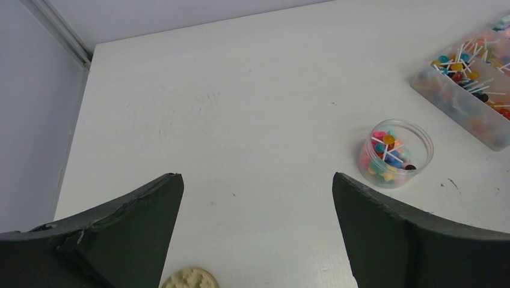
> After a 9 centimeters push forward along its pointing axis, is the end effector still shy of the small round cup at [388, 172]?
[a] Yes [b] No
a
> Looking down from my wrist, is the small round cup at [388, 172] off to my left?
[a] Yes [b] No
b
